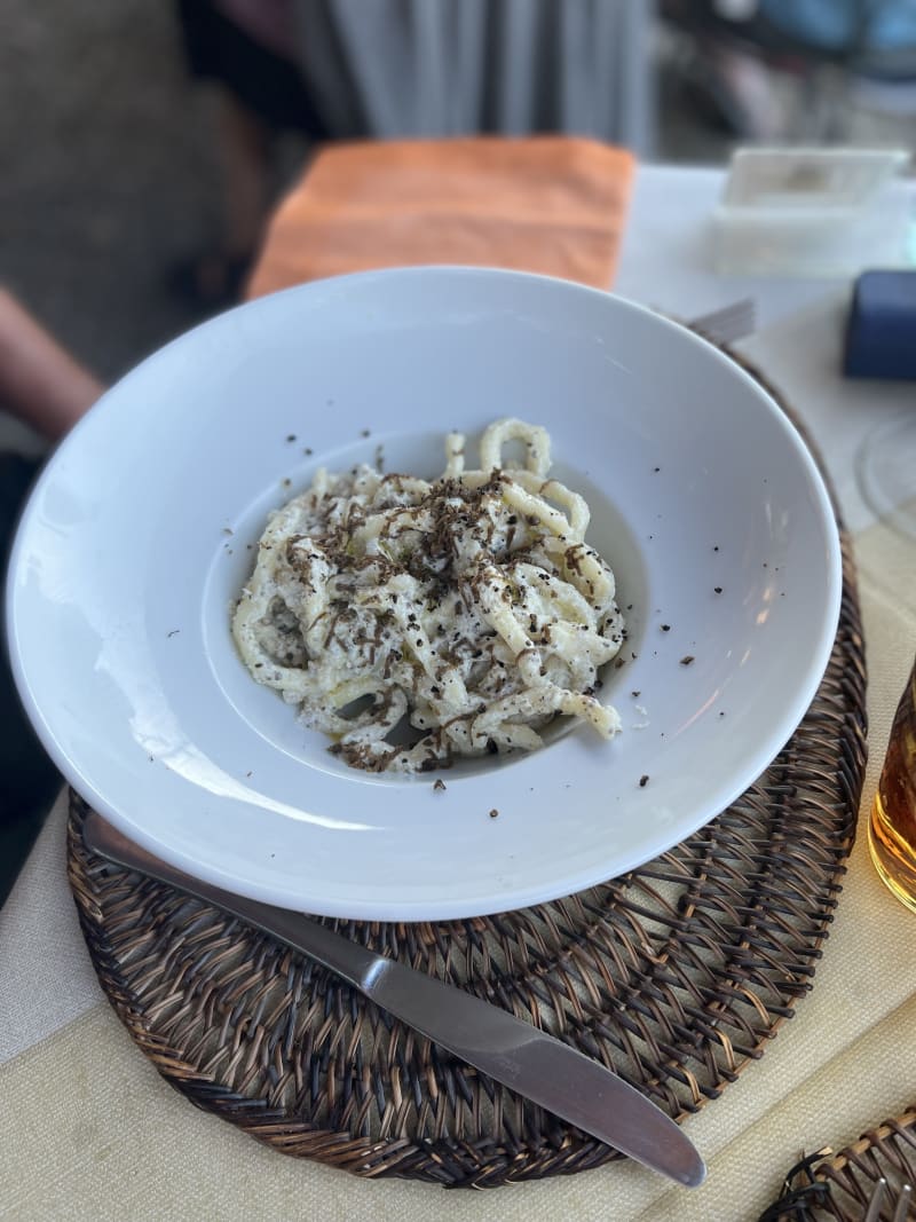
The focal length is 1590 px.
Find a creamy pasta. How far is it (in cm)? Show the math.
Position in the image: (434, 606)
Edges: (233, 628), (614, 588)
Apparent size = sqrt((614 - 233)^2 + (628 - 588)^2) = 383 px
Physical size: about 14.1 cm
Distance from the camera = focal length * physical size / apparent size = 1590 * 14.1 / 383 = 58.5 cm
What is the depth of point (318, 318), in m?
0.644
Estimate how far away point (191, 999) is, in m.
0.522
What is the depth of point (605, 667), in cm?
57.4
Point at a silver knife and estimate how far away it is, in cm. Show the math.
Position in the image: (450, 1022)
Edges: (88, 821), (703, 1168)
Apparent size = sqrt((703 - 88)^2 + (1168 - 821)^2) = 706 px
Physical size: about 22.3 cm
Distance from the camera = focal length * physical size / apparent size = 1590 * 22.3 / 706 = 50.2 cm
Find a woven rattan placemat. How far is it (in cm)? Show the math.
Position in the image: (551, 968)
Edges: (160, 1072), (838, 882)
Apparent size = sqrt((838 - 160)^2 + (1072 - 882)^2) = 704 px
Physical size: about 23.0 cm
Distance from the camera = focal length * physical size / apparent size = 1590 * 23.0 / 704 = 51.9 cm
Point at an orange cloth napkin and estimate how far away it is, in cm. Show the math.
Position in the image: (452, 209)
Edges: (269, 227), (628, 195)
Apparent size = sqrt((628 - 269)^2 + (227 - 195)^2) = 360 px
Physical size: about 18.5 cm
Distance from the camera = focal length * physical size / apparent size = 1590 * 18.5 / 360 = 81.7 cm
